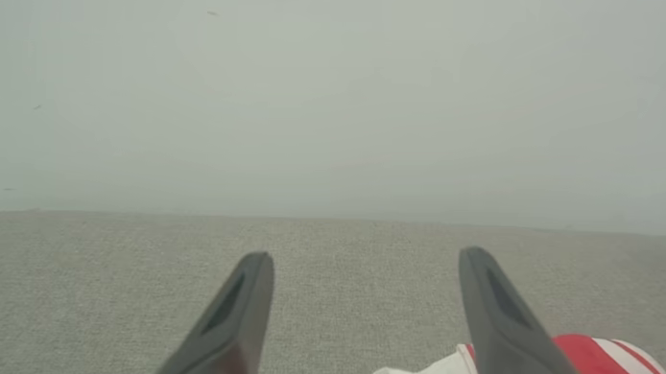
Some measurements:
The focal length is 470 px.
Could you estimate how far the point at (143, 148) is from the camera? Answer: About 610 millimetres.
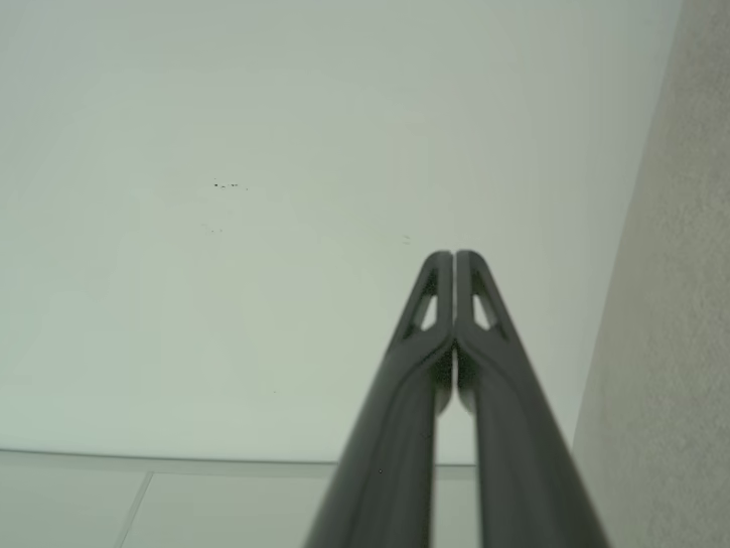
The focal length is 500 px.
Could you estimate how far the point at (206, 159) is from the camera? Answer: About 703 millimetres.
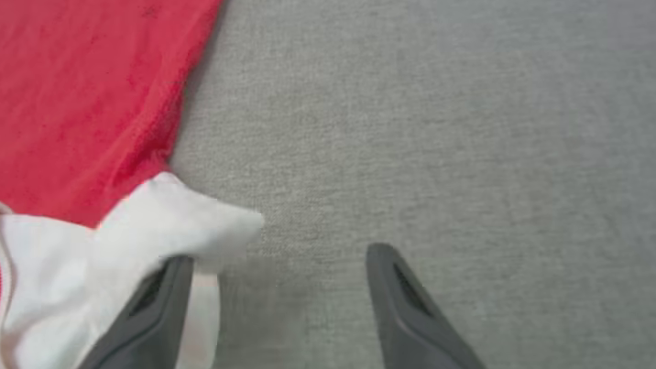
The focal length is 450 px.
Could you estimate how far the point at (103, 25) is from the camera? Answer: About 245 millimetres.
